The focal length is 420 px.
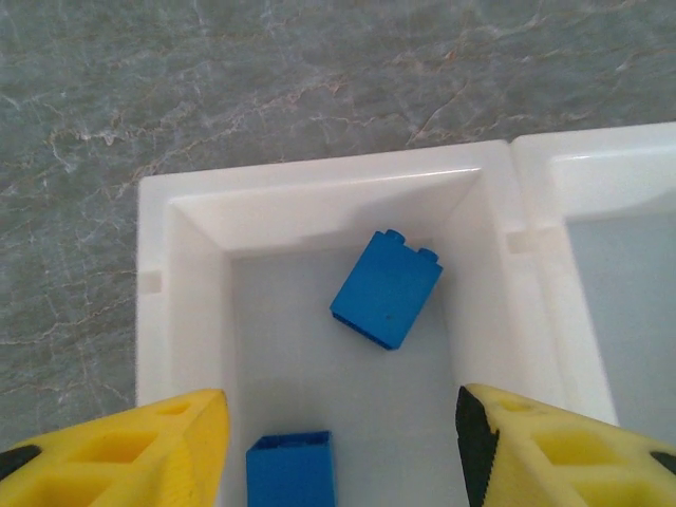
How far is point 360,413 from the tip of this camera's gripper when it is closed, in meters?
0.099

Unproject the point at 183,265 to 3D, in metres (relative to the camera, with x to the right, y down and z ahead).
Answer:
(-0.049, 0.004, 0.136)

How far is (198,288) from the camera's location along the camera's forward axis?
0.150m

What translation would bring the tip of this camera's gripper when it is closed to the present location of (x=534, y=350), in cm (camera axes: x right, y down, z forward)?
(5.6, -0.8, 2.3)

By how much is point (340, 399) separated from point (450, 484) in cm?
5.8

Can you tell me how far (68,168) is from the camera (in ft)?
0.721

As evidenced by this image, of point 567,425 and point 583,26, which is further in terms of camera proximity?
point 583,26

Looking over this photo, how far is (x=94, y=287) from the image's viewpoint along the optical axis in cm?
20.4

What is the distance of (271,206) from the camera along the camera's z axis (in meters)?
0.143

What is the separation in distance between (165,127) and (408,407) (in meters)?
0.190

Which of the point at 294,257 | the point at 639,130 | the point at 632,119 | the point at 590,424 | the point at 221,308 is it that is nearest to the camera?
the point at 590,424

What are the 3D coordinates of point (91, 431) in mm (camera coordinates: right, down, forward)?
(-42, 31, 72)

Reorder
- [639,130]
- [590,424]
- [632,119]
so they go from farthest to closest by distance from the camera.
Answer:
[632,119]
[639,130]
[590,424]

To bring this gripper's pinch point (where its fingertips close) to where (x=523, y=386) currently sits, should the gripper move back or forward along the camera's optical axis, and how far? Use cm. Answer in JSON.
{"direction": "forward", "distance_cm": 2.3}

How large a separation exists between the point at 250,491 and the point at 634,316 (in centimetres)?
18.6

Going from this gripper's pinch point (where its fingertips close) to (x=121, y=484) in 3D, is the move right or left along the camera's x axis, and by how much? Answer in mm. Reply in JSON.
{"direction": "left", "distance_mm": 30}

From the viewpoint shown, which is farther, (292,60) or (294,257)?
(292,60)

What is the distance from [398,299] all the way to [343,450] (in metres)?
0.073

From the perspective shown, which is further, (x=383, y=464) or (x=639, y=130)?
(x=383, y=464)

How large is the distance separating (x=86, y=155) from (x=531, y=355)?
0.758ft

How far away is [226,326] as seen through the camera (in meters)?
0.182

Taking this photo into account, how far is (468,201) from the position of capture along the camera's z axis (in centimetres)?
14.5

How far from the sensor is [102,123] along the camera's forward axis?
8.91 inches

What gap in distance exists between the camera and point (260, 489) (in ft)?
0.490

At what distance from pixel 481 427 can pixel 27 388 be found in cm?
20.8

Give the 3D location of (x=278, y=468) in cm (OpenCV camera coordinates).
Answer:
(-2.0, 7.8, 15.1)

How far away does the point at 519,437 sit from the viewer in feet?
0.218
